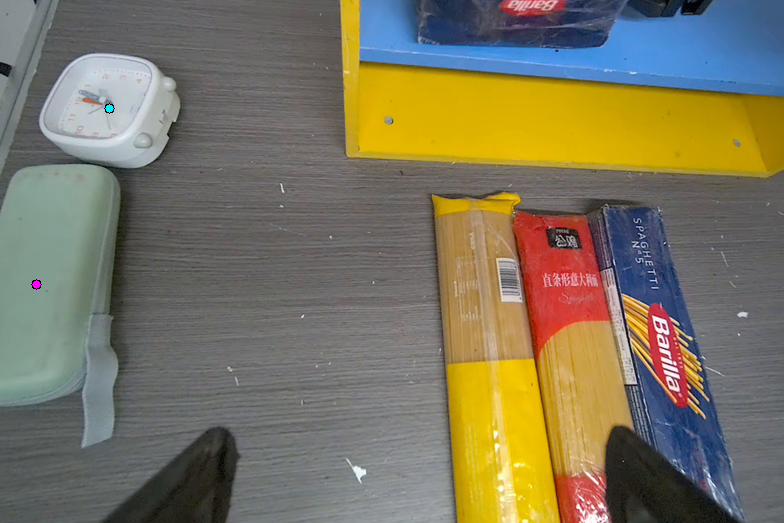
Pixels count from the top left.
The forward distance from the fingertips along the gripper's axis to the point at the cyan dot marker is 291 millimetres.
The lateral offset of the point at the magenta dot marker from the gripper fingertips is 274 millimetres to the left.
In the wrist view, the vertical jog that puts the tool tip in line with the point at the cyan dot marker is 27 millimetres up.
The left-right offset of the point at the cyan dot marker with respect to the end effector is 266 millimetres to the left.
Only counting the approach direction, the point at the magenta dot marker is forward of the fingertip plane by 177 millimetres.
